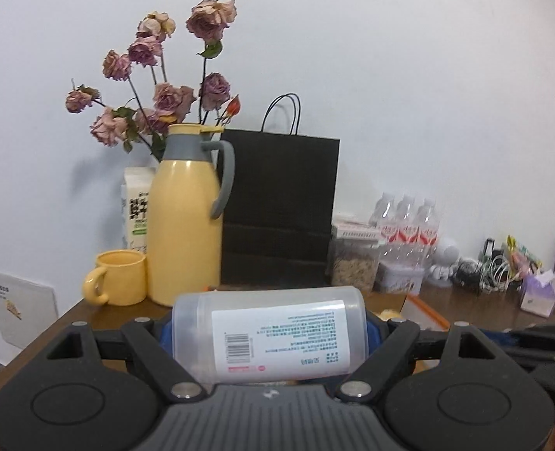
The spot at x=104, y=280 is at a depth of 42.2 centimetres.
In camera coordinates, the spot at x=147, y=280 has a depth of 48.0 centimetres.
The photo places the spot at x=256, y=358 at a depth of 9.6 centimetres.
